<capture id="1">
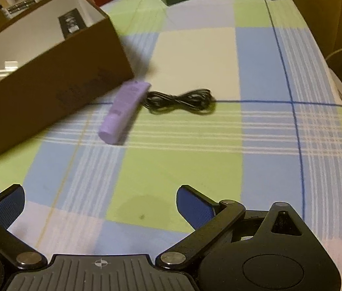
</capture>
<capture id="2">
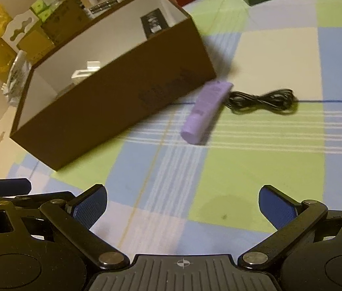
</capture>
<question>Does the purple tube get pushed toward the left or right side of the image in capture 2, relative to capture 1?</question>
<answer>right</answer>
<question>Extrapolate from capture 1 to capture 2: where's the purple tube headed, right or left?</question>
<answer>right</answer>
